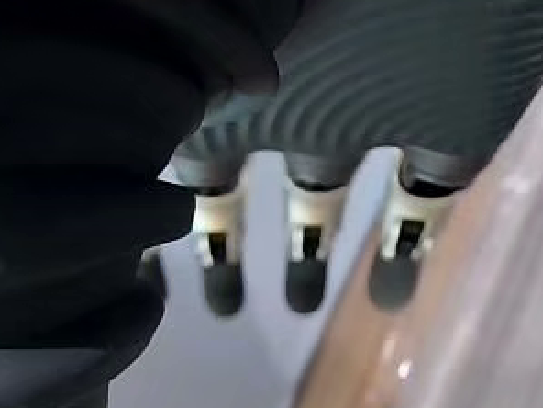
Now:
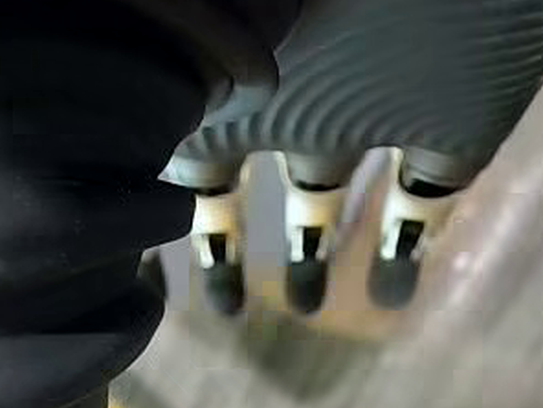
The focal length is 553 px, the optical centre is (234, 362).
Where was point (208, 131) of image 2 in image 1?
on the gripper
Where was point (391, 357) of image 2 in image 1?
out of view
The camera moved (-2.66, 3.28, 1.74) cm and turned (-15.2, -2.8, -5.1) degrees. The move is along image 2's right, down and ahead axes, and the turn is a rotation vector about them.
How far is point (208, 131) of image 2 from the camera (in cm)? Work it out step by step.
Same point in image 1: it moves with the camera, so can't triangulate
Depth by eye ~ 9.0 cm
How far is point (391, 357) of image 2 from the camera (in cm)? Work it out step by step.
Same point in image 1: out of view, so can't triangulate
Depth by eye ~ 64.5 cm
